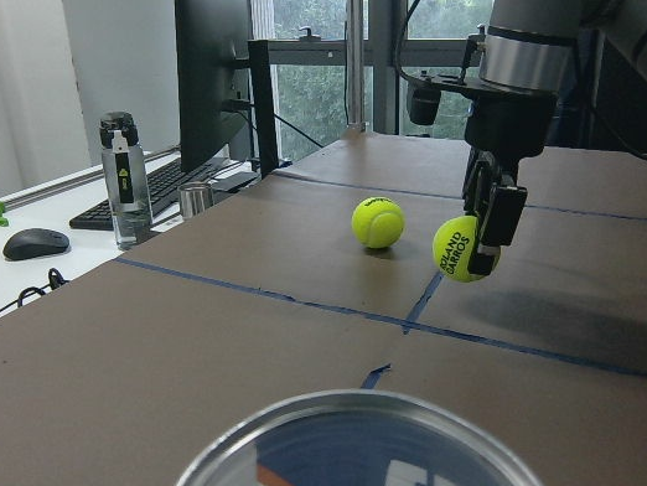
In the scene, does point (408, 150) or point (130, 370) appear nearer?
point (130, 370)

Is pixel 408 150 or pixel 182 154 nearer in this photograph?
pixel 182 154

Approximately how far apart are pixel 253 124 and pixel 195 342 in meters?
0.799

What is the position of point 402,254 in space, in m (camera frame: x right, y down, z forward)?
(0.100, 0.015, 0.736)

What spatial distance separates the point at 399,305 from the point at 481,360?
0.119 metres

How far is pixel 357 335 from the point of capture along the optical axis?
22.20 inches

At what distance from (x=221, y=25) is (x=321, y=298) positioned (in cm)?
69.0

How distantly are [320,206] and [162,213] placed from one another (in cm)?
38.7

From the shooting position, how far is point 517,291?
0.635 metres

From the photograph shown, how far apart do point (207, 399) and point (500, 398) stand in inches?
9.43

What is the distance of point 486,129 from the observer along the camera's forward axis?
0.504 meters

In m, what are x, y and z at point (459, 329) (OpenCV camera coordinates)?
(0.133, 0.085, 0.570)

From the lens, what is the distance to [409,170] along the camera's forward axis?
108.7 centimetres

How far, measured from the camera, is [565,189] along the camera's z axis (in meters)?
0.956

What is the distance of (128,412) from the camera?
1.537ft

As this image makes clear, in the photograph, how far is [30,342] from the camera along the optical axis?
56.9cm

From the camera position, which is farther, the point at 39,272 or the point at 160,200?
the point at 160,200

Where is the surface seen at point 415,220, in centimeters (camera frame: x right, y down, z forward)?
(13.6, -3.4, 85.1)

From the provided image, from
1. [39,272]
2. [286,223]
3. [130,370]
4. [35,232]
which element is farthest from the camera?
[35,232]

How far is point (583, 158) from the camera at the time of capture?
3.711 ft

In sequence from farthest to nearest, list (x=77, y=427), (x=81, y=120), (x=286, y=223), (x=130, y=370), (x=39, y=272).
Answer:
(x=81, y=120), (x=39, y=272), (x=286, y=223), (x=130, y=370), (x=77, y=427)

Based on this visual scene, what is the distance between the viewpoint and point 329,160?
1172mm

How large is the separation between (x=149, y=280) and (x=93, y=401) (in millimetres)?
225
